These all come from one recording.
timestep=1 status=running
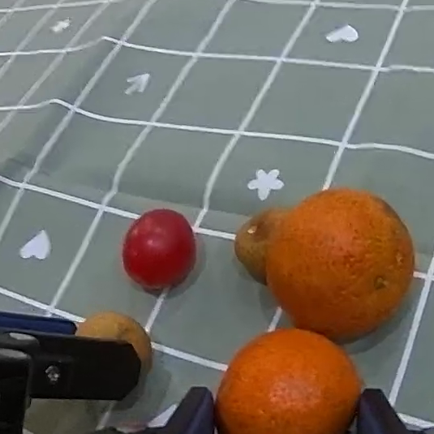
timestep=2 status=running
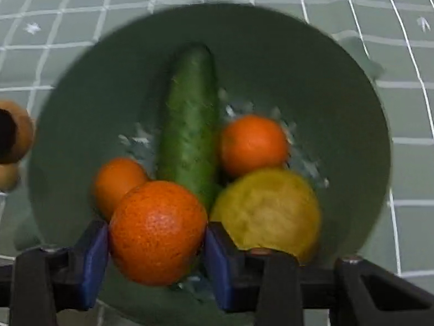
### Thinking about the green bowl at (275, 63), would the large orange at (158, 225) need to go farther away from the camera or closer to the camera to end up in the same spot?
Farther.

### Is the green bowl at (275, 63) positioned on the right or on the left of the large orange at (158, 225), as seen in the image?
Right.

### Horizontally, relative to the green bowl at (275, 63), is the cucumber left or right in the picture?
Left.

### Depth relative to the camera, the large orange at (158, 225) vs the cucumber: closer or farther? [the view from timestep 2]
Closer.

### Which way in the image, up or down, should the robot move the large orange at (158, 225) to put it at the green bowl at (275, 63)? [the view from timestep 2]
Up.

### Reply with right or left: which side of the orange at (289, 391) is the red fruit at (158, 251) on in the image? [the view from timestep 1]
Left.

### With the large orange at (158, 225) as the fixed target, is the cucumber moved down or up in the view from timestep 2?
Down.

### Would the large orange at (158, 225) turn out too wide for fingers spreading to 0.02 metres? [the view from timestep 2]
Yes.

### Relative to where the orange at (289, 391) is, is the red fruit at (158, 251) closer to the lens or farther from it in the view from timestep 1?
Farther.

